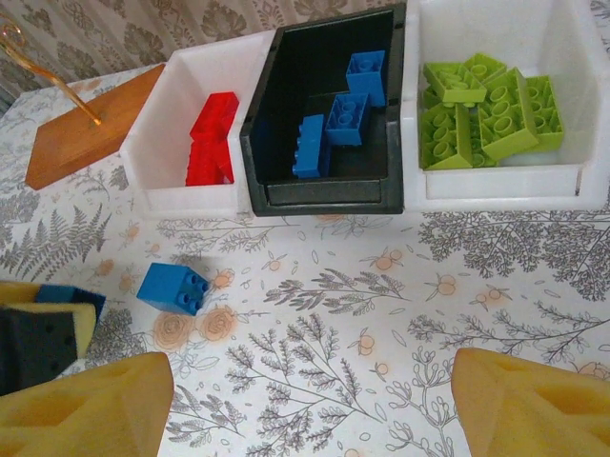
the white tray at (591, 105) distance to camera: 22cm
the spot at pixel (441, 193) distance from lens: 25cm
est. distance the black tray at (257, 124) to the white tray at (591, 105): 22cm
